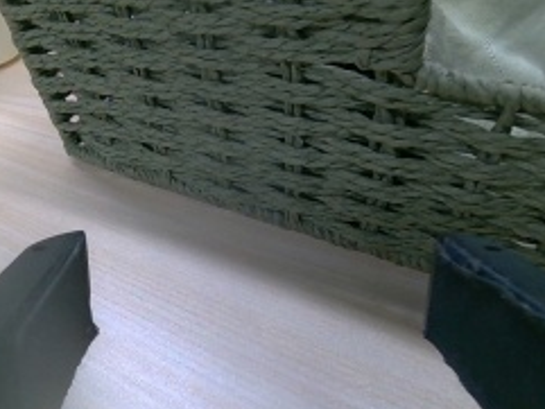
delta depth the green woven basket at 279,107 vs pixel 451,118, in metres? 0.021 metres
delta depth pixel 288,125 vs pixel 444,308, in metres? 0.056 metres
delta depth pixel 292,116 vs pixel 451,360, in metres? 0.053 metres
delta depth pixel 179,91 vs pixel 243,25, in metres? 0.027 metres
